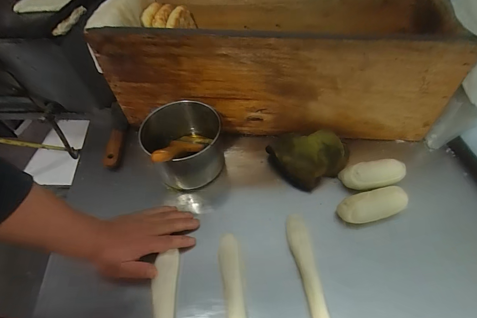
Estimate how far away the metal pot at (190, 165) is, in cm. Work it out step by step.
Edges: (181, 100), (181, 190)
True size ≈ 17.2 cm
Size in pixels = 190 − 100 = 90 px
Focal length ≈ 270 px
Depth = focal length × true size ÷ size in pixels = 270 × 17.2 ÷ 90 = 51.6 cm
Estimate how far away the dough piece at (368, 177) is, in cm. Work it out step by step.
Edges: (340, 180), (406, 167)
True size ≈ 12.5 cm
Size in pixels = √((406 − 340)² + (180 − 167)²) = 67 px
Depth = focal length × true size ÷ size in pixels = 270 × 12.5 ÷ 67 = 50.4 cm
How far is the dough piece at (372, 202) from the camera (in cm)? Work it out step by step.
Edges: (336, 214), (408, 197)
True size ≈ 12.7 cm
Size in pixels = √((408 − 336)² + (214 − 197)²) = 74 px
Depth = focal length × true size ÷ size in pixels = 270 × 12.7 ÷ 74 = 46.3 cm
